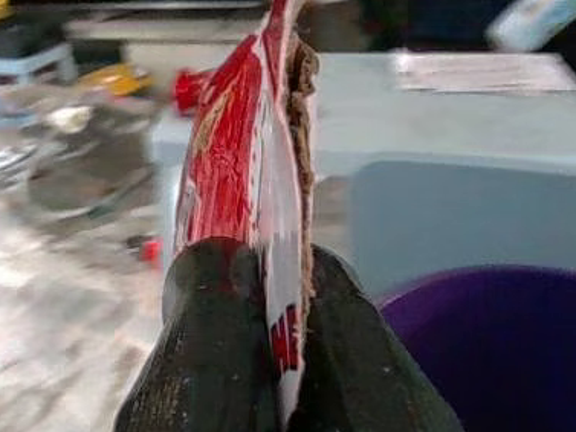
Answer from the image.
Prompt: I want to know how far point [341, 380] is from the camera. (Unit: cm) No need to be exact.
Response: ~6 centimetres

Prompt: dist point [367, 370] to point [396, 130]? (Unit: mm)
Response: ~986 millimetres

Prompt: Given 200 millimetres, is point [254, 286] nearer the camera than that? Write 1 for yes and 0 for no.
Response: 1

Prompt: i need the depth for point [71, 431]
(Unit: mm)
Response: ~1065 millimetres

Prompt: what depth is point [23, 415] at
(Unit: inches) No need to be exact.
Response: ~43 inches

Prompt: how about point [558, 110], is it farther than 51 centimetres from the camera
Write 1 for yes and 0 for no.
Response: 1

